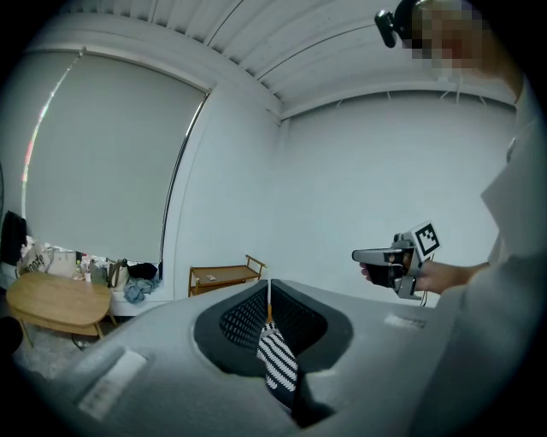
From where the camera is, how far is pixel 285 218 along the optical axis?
148.9 cm

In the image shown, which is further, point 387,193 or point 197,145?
point 197,145

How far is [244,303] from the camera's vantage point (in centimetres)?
7.2

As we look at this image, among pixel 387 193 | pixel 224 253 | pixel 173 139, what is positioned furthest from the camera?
pixel 224 253

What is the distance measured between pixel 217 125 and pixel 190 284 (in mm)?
1653

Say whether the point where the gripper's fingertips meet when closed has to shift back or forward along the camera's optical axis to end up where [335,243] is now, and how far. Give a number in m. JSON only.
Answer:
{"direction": "forward", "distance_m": 0.952}

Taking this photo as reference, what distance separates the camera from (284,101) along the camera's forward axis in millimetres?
1543

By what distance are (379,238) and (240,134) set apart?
1.727 meters

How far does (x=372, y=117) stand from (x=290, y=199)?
1280 mm

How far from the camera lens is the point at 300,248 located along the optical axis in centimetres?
129.3

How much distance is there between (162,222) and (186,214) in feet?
0.810

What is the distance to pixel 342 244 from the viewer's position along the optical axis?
1.017 meters

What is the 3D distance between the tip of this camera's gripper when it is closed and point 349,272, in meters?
1.123

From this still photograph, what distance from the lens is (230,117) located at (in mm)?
1220

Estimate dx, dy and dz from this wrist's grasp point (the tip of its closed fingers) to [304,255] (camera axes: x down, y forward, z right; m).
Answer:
(0.355, 1.135, 0.334)

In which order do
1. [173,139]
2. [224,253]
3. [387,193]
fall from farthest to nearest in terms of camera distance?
[224,253] → [173,139] → [387,193]

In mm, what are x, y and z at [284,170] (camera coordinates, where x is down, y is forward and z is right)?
(-592, 1635, 176)

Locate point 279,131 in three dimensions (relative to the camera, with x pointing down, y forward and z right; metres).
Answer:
(-1.290, 1.765, 0.127)

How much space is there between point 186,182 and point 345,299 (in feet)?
4.352

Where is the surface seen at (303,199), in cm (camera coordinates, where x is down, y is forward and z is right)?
(-17.4, 136.7, 35.8)

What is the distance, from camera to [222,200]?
51.89 inches

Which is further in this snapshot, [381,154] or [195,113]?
[195,113]

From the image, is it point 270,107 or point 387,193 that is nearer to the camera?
point 387,193

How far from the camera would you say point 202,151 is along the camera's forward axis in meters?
1.104

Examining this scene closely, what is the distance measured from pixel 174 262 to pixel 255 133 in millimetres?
1727

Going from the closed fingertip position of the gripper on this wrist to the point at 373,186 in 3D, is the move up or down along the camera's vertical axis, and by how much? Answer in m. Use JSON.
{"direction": "up", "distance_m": 0.296}

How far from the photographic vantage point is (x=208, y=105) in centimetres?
103.0
